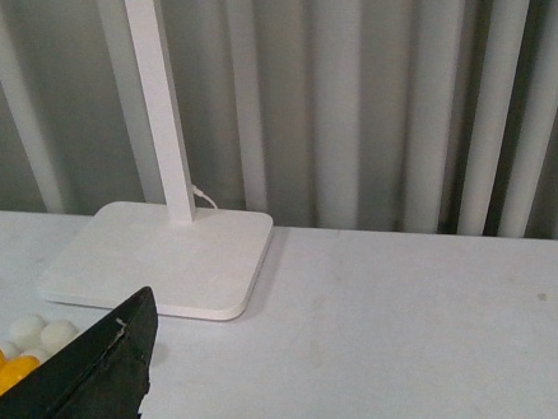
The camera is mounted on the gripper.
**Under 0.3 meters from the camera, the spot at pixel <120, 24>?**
no

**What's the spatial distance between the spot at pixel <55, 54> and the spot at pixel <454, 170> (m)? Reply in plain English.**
0.504 meters or so.

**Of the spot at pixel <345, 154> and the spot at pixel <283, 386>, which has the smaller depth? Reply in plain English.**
I'd say the spot at pixel <283, 386>.

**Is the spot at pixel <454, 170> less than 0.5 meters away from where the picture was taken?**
no

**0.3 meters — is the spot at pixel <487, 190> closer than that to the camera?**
no

